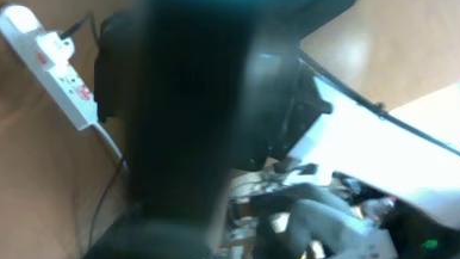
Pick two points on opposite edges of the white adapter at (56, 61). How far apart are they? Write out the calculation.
Physical size ≈ 6.8 cm
Edge pixels: (37, 77), (73, 48)
Size in the image = √((73 - 37)² + (77 - 48)²) = 46 px
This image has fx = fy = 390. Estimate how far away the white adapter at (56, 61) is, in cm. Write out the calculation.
Depth = focal length × physical size / size in the image = 390 × 6.8 / 46 = 57.7 cm
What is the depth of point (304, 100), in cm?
26.7
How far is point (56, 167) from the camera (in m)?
0.52
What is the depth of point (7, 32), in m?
0.55
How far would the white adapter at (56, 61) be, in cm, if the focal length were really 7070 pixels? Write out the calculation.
Depth = focal length × physical size / size in the image = 7070 × 6.8 / 46 = 1045.1 cm
